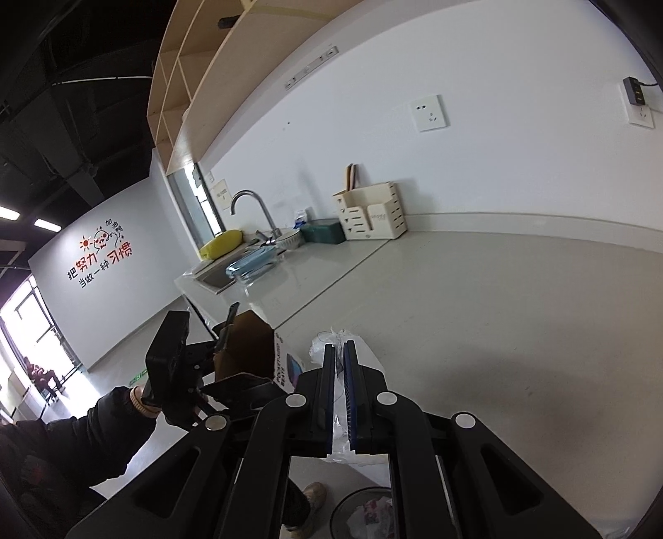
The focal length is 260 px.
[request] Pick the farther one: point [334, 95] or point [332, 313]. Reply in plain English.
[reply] Point [334, 95], by depth.
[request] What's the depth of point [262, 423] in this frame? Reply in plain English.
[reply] 2.5in or so.
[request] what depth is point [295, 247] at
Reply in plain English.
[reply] Roughly 41.2in from the viewpoint.
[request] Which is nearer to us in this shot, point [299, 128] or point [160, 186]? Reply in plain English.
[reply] Point [299, 128] is in front.
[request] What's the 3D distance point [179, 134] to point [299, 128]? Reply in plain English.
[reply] It's about 26.7in.
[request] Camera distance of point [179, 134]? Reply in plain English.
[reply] The depth is 37.3in.
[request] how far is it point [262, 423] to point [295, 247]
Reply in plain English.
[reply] 40.0in or so.
